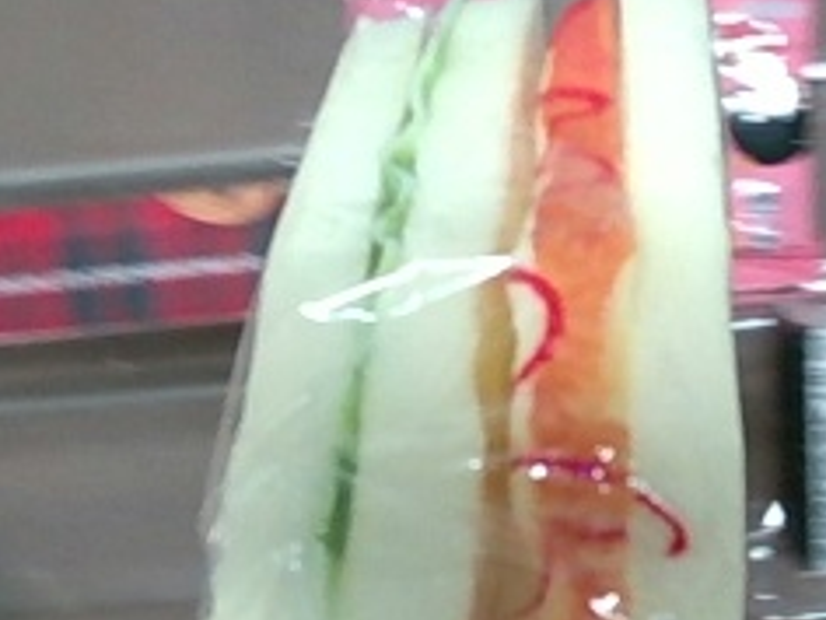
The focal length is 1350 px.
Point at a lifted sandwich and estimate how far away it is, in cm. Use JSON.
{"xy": [474, 551], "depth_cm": 11.8}
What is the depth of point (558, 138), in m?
0.156
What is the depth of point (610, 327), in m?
0.135
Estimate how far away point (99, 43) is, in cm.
52.5
